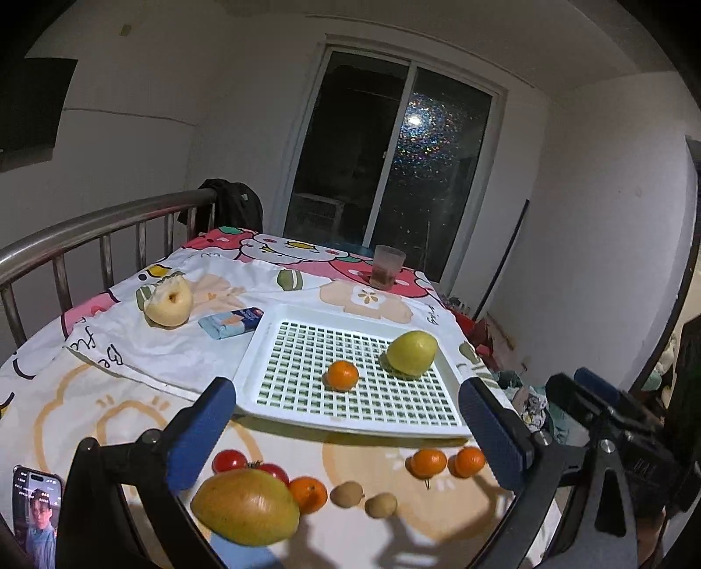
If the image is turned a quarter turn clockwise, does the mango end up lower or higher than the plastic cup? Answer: higher
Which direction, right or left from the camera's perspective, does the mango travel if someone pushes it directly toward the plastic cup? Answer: right
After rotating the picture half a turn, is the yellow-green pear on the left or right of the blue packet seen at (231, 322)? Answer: left
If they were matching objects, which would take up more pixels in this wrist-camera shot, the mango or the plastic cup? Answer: the mango
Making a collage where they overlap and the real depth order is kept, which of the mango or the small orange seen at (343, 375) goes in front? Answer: the mango
